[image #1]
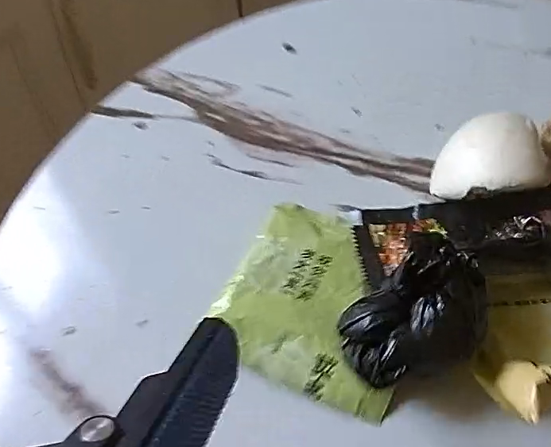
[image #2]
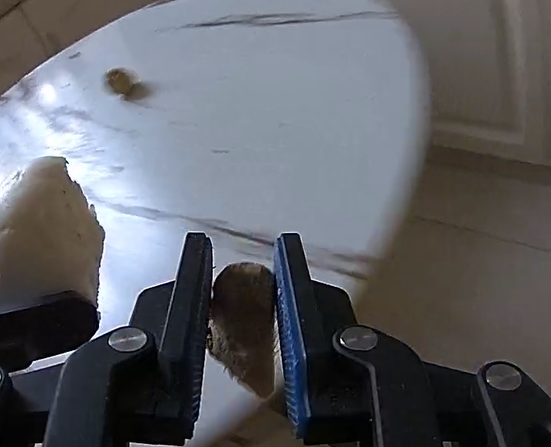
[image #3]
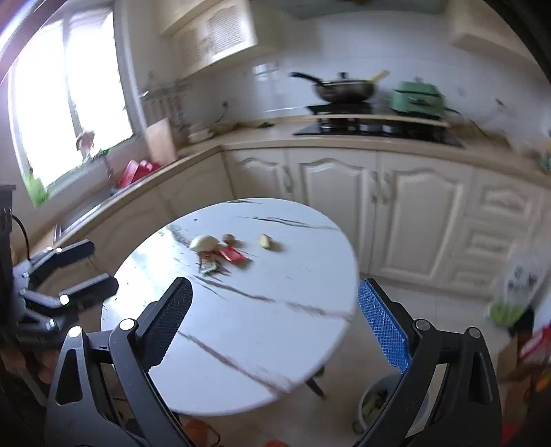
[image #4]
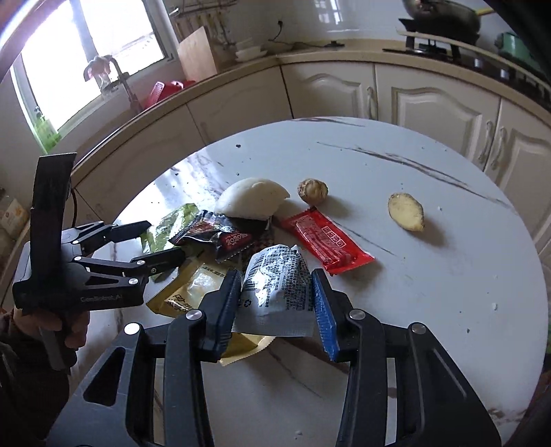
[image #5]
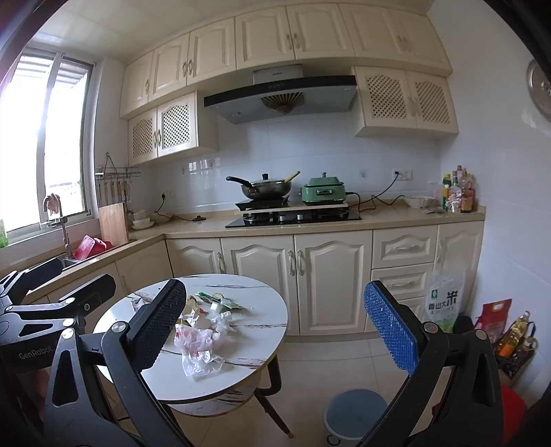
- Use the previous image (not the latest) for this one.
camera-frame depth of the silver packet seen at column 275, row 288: 0.10 metres
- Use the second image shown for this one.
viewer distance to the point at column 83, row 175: 0.32 metres
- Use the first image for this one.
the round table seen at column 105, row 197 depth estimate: 0.26 metres
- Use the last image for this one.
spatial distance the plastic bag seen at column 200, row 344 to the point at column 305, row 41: 1.54 metres
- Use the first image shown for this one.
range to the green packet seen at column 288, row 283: 0.20 metres
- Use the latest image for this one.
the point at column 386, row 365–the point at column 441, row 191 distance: 1.20 metres
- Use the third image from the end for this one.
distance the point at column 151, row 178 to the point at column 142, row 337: 0.95 metres
